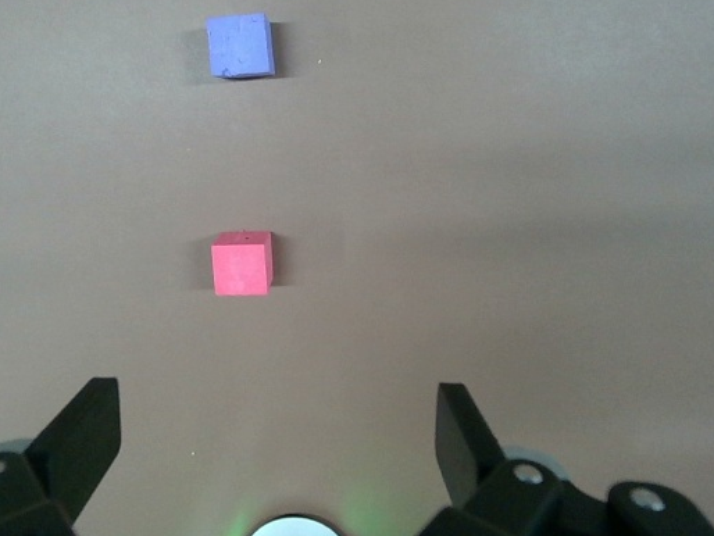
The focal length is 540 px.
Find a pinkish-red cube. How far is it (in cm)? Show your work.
Pixel: (242, 264)
Edge pixels: (211, 263), (272, 263)
Size in the image = 272 - 211 = 61 px
Physical size ≈ 6.8 cm
Depth = focal length * physical size / size in the image = 540 * 6.8 / 61 = 60.2 cm
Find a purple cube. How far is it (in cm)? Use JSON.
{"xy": [241, 46], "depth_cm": 55.4}
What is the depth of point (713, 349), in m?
0.665
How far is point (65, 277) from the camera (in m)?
0.670
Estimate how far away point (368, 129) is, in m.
0.624
